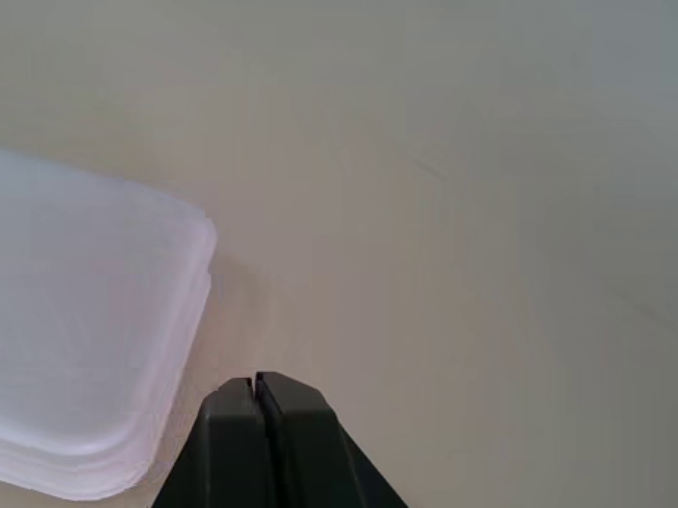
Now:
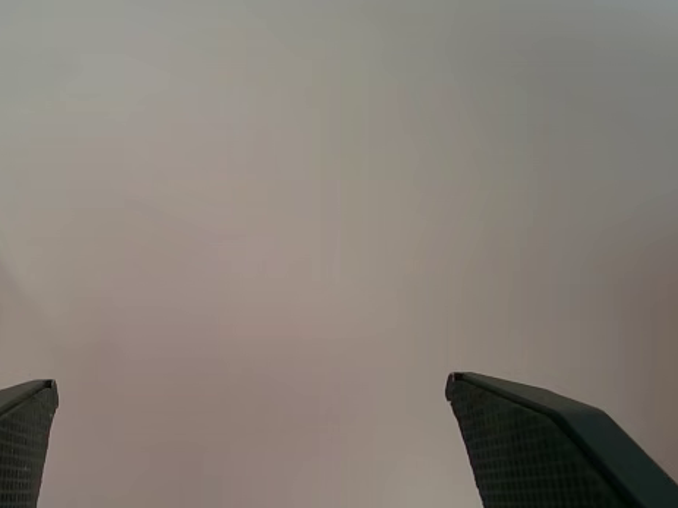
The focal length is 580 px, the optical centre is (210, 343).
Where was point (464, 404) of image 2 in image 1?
on the gripper
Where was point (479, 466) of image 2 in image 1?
on the gripper
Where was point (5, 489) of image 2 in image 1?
on the gripper
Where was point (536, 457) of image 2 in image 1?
on the gripper
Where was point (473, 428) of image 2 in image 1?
on the gripper
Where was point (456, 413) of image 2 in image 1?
on the gripper
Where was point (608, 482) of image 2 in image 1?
on the gripper
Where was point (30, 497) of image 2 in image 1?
on the gripper
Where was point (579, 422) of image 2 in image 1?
on the gripper
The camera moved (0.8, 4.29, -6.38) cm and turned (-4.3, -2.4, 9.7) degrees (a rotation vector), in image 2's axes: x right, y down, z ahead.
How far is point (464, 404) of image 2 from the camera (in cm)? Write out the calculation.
Match in image 1: it moves with the camera, so can't triangulate
Depth ≈ 9.6 cm
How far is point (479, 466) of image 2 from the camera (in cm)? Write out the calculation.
Match in image 1: it moves with the camera, so can't triangulate
Depth ≈ 9.1 cm
